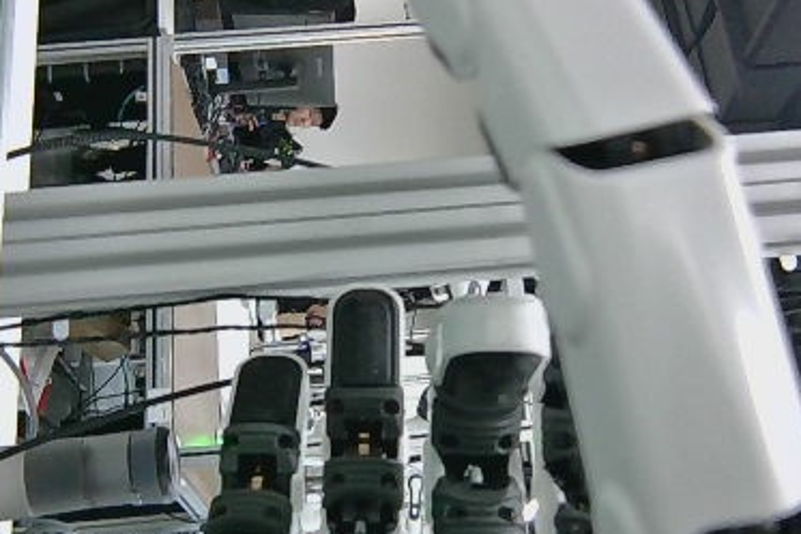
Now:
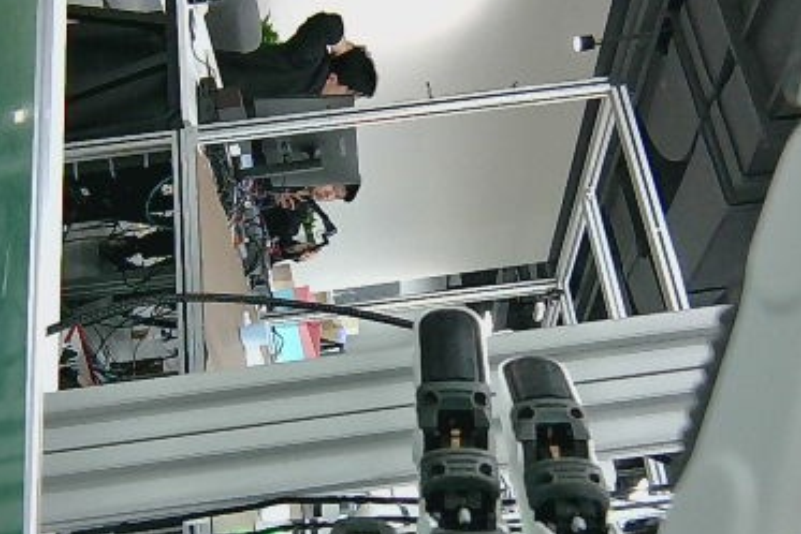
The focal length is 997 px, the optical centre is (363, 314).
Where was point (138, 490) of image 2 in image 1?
[96, 278]
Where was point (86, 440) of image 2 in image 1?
[48, 234]
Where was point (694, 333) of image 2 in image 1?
hidden
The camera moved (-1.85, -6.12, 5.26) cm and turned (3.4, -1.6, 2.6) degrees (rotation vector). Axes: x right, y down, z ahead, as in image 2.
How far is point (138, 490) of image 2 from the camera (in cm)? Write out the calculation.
Match in image 1: (96, 278)
Lens distortion: small
Corrected for the turn = (96, 278) rotated by (-3.4, 1.6, -2.6) degrees = (126, 349)
Disparity in y = 349 − 490 = -141 px
Pixels from centre = 349 − 314 = 35 px
Depth = (focal length × move down − pixels from centre × move ahead) / disparity = (997 × (-6.12) − 35 × 5.26) / (-141) = (-6101.64 − 184.1) / (-141) = -6285.74 / (-141) = 44.6 cm
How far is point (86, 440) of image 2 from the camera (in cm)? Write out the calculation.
Match in image 1: (48, 234)
Lens distortion: small
Corrected for the turn = (48, 234) rotated by (-3.4, 1.6, -2.6) degrees = (77, 307)
Disparity in y = 307 − 440 = -133 px
Pixels from centre = 307 − 314 = -7 px
Depth = (focal length × move down − pixels from centre × move ahead) / disparity = (997 × (-6.12) − (-7) × 5.26) / (-133) = (-6101.64 − (-36.82)) / (-133) = -6064.82 / (-133) = 45.6 cm
